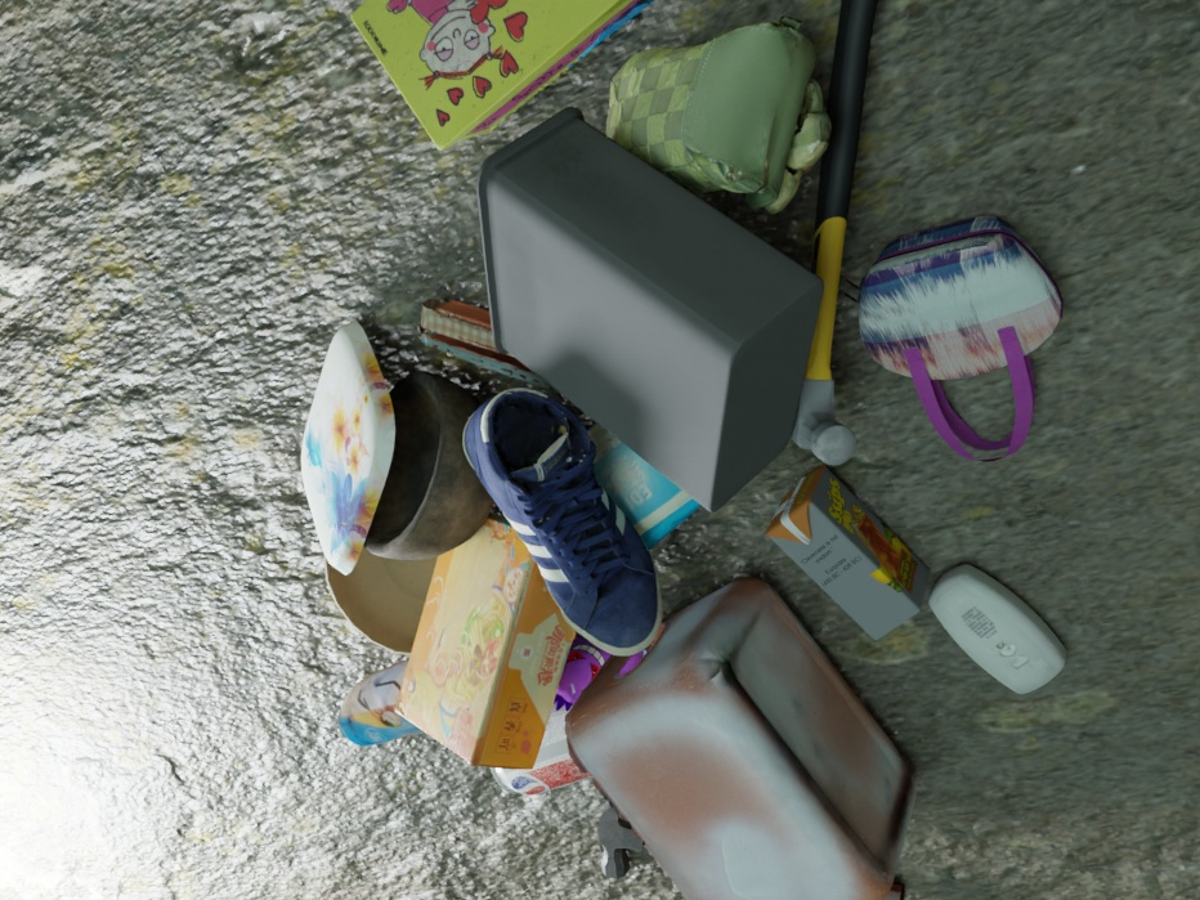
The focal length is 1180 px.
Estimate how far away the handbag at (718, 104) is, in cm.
81.6
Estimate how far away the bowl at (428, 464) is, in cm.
101.9
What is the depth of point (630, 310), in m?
0.761
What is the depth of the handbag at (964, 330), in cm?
83.8
